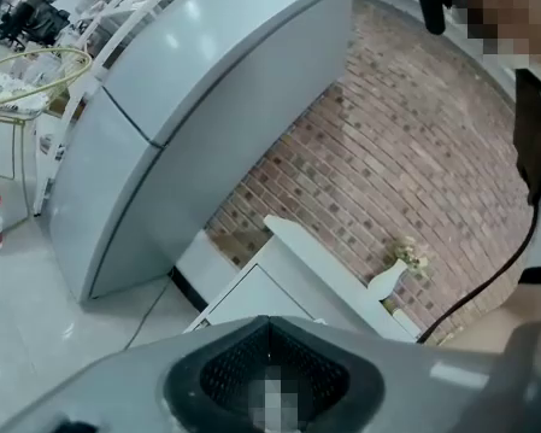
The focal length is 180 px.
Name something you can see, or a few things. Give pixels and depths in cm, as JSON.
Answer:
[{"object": "tall grey cabinet", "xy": [209, 81], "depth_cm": 35.3}, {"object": "brick wall", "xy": [412, 153], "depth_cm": 79.1}]

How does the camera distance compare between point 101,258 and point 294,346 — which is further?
point 101,258

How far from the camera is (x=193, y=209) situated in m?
0.734

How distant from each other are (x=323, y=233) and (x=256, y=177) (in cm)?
45.1

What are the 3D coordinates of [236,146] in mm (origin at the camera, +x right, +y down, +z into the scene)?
(-125, -263, 657)

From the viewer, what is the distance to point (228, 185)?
0.832 metres

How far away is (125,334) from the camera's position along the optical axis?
521mm

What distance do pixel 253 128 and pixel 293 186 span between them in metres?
0.364

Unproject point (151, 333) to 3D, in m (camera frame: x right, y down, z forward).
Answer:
(-0.517, 0.503, 0.613)

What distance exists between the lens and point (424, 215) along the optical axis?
766mm

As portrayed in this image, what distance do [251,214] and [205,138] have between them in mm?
515

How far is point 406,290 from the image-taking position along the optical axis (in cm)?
76.5

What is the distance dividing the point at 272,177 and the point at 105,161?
2.366ft

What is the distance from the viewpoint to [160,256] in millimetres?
772

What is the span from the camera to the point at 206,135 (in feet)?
1.614

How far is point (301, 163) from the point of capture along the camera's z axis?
2.988 ft

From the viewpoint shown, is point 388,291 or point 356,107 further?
point 356,107

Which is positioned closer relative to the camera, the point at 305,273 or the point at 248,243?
the point at 305,273
